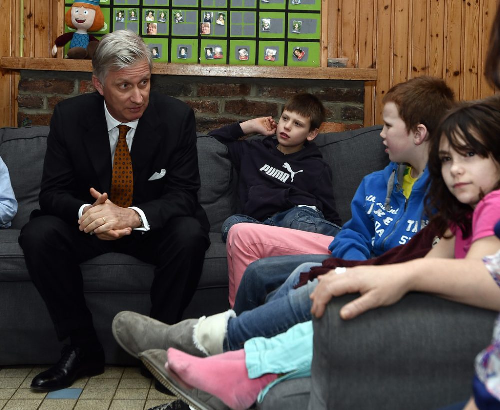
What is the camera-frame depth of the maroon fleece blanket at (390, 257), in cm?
146.6
